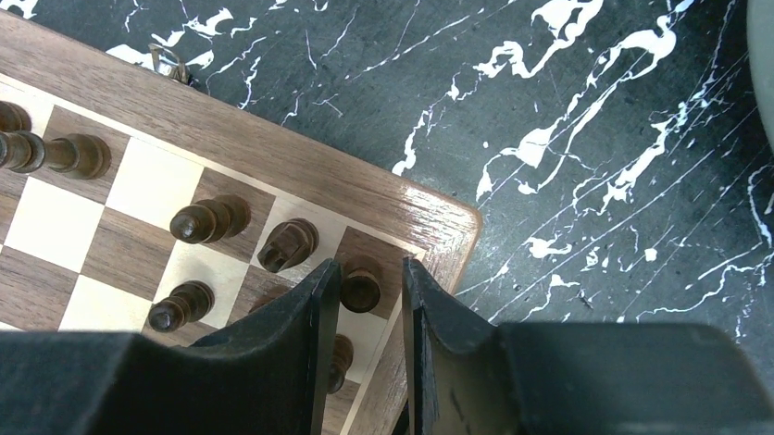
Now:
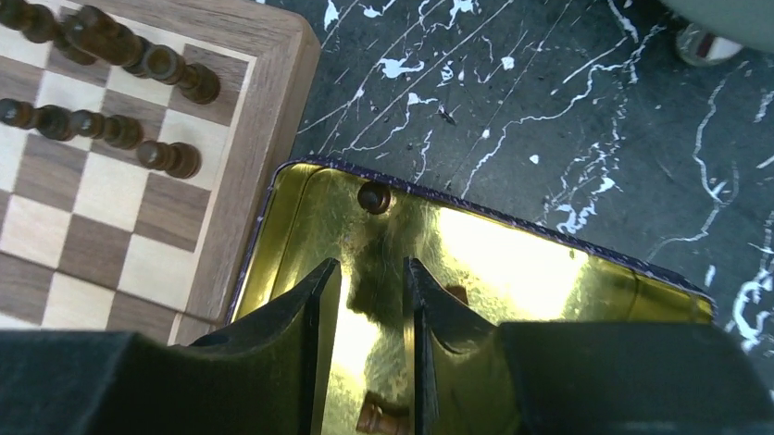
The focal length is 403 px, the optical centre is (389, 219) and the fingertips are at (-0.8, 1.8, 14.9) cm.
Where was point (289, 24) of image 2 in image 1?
[465, 220]
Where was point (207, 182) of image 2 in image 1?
[358, 375]
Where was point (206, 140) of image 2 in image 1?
[362, 331]
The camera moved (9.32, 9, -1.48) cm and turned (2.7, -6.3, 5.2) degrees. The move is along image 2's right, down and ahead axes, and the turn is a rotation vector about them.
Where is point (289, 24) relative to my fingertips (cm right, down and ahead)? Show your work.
Match in image 1: (465, 220)
Lens distortion: small
Without the rotation = (465, 220) rotated by (-2.7, 6.3, -5.2) degrees = (513, 230)
Parallax in x = 513 − 289 = 224 px
Pixels from centre = 513 − 389 = 124 px
Depth = (focal length × move right − pixels from centre × move ahead) ÷ parallax = (403 × 9.32 − 124 × (-1.48)) ÷ 224 = (3755.96 − (-183.52)) ÷ 224 = 3939.48 ÷ 224 = 17.6 cm
Right of the camera = (x − centre x) × depth ÷ focal length = (289 − 389) × 17.6 ÷ 403 = -4.4 cm
Down from the camera = (y − centre y) × depth ÷ focal length = (24 − 219) × 17.6 ÷ 403 = -8.5 cm
Offset = (right, down, depth) − fingertips = (-4.4, -8.5, 17.6) − (-0.8, 1.8, 14.9) = (-3.6, -10.3, 2.7) cm
Between the fingers? no
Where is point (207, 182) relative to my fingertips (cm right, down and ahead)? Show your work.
Match in image 1: (358, 375)
Lens distortion: small
Without the rotation = (358, 375) rotated by (-2.7, 6.3, -5.2) degrees = (418, 397)
Parallax in y = 397 − 182 = 215 px
Pixels from centre = 397 − 219 = 178 px
Depth = (focal length × move down − pixels from centre × move ahead) ÷ parallax = (403 × 9 − 178 × (-1.48)) ÷ 215 = (3627 − (-263.44)) ÷ 215 = 3890.44 ÷ 215 = 18.1 cm
Right of the camera = (x − centre x) × depth ÷ focal length = (207 − 389) × 18.1 ÷ 403 = -8.2 cm
Down from the camera = (y − centre y) × depth ÷ focal length = (182 − 219) × 18.1 ÷ 403 = -1.7 cm
Offset = (right, down, depth) − fingertips = (-8.2, -1.7, 18.1) − (-0.8, 1.8, 14.9) = (-7.4, -3.5, 3.2) cm
Between the fingers? no
